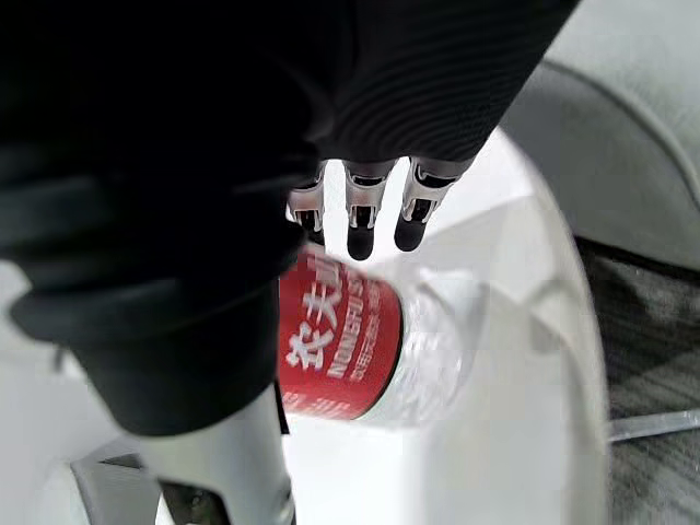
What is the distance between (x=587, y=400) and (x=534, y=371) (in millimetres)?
20

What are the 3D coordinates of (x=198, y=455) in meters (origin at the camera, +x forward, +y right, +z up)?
(0.062, -0.026, -0.033)

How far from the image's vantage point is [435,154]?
8.0 centimetres

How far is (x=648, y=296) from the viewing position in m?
0.508

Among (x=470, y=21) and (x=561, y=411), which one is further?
(x=561, y=411)

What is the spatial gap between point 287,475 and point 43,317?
61 millimetres

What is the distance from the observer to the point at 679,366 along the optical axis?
45.5 centimetres

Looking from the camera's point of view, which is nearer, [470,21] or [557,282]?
[470,21]

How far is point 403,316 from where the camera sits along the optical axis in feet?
0.471

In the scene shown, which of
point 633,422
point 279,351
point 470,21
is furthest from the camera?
point 633,422

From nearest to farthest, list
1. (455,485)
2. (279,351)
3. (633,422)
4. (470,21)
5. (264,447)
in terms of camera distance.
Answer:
1. (470,21)
2. (264,447)
3. (279,351)
4. (455,485)
5. (633,422)

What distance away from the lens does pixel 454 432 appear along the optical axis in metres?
0.154

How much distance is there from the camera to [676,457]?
42.9cm

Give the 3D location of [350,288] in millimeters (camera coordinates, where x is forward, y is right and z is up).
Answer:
(129, 4, -5)

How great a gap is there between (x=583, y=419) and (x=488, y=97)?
0.120 metres

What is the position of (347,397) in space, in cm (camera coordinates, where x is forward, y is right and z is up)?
(13.1, 0.3, -4.8)

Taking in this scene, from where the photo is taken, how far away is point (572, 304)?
135mm

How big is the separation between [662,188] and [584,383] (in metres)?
0.207

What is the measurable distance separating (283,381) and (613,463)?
0.605m

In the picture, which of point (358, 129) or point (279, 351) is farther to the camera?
point (279, 351)

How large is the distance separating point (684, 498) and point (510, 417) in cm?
50.7

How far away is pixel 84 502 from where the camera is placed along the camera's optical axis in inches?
20.85

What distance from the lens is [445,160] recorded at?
8.5 centimetres
